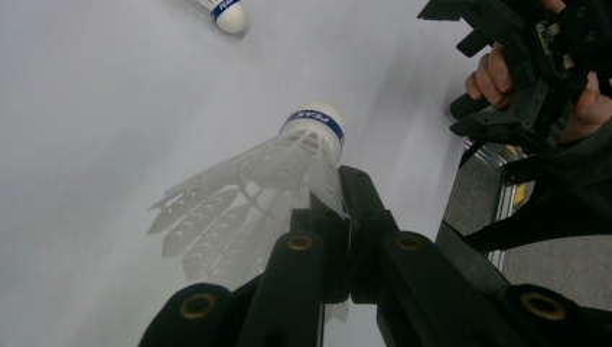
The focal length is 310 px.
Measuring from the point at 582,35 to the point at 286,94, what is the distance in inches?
8.74

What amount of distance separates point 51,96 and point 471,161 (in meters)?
1.503

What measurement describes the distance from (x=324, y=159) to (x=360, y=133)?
195mm

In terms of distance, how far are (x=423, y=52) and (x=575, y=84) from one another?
162 millimetres

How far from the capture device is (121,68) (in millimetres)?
223

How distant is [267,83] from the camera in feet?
0.880

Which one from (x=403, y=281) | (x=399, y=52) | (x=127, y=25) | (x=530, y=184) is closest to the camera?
(x=403, y=281)

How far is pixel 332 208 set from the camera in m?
0.089

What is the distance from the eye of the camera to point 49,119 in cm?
19.6

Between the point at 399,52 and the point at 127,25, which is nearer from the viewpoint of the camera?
the point at 127,25

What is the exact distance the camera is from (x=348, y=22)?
1.072 ft

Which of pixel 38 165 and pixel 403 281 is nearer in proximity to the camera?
pixel 403 281

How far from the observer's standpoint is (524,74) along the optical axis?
24.1cm

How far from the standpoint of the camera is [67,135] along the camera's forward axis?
19.8cm

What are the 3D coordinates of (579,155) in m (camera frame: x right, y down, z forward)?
(0.268, -0.018, 0.305)

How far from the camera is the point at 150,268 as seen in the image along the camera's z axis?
197 mm

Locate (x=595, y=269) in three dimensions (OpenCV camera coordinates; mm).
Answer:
(1497, 497, 1613)

